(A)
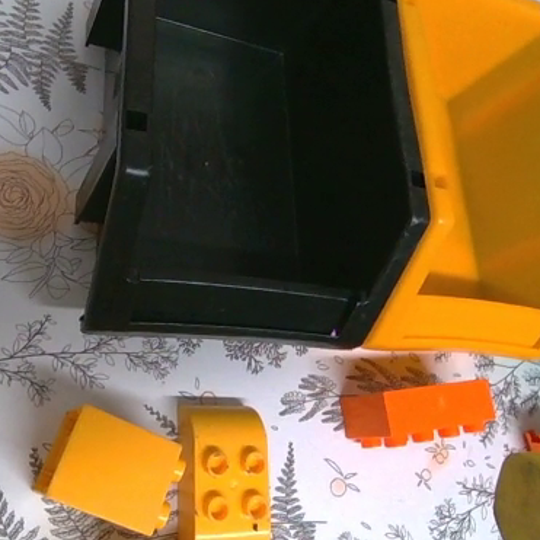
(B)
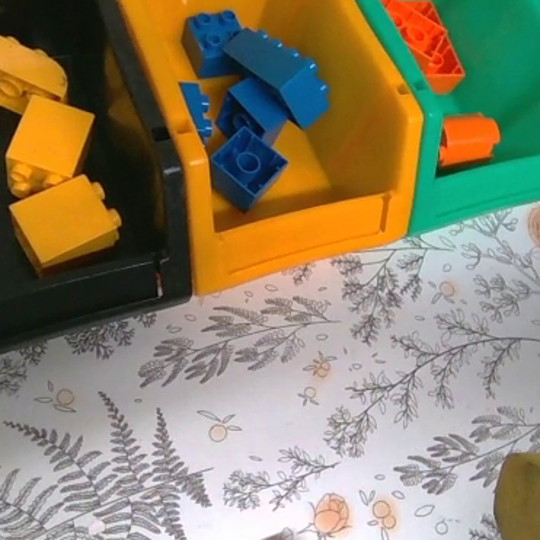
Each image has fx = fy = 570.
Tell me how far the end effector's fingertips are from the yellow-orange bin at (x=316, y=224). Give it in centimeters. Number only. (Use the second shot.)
19.5
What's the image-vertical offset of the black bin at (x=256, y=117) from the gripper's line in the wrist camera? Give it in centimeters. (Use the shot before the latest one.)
up by 1.8
